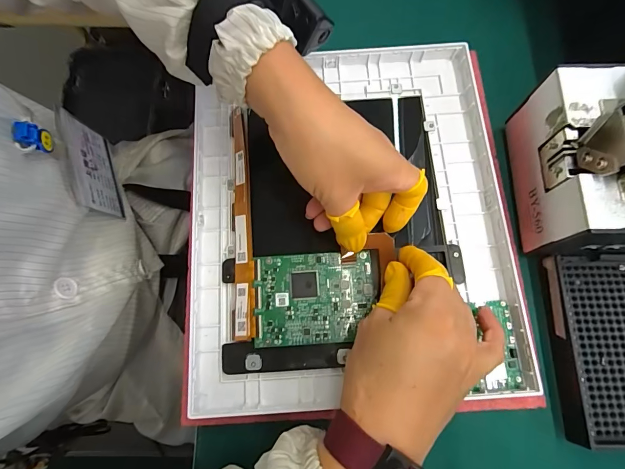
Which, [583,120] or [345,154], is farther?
[583,120]

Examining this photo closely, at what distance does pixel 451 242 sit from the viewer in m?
0.293

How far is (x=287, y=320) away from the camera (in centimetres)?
27.1

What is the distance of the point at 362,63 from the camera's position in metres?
0.339

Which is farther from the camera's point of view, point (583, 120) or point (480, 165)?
point (480, 165)

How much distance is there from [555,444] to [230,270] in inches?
11.09

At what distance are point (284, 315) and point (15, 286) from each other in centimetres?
19.5

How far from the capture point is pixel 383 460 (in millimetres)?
176

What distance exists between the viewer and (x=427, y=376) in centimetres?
19.1

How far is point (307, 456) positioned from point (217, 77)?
23.1cm

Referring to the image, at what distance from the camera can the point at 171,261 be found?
1.485ft

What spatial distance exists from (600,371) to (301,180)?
0.867ft

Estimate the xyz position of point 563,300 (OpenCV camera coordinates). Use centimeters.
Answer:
(19.6, 5.2, 27.4)

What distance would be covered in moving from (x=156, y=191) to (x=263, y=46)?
34.5 centimetres

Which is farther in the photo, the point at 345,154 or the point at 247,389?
the point at 247,389

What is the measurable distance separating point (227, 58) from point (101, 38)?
3.473ft

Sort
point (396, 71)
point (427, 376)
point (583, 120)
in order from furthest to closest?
point (396, 71)
point (583, 120)
point (427, 376)

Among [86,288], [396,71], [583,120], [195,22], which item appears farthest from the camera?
[396,71]

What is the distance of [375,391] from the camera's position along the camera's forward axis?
19.2 cm

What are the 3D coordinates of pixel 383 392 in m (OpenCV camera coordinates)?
(0.038, 0.086, 0.190)

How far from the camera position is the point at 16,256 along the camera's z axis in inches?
9.68

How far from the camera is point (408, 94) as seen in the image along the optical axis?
1.090ft

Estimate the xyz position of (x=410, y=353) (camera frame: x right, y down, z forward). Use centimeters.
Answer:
(5.4, 6.5, 19.2)
